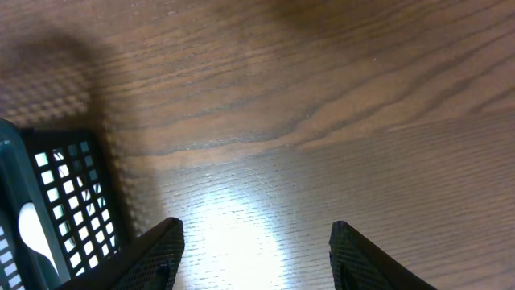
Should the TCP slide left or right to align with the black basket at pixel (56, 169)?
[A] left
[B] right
[A]
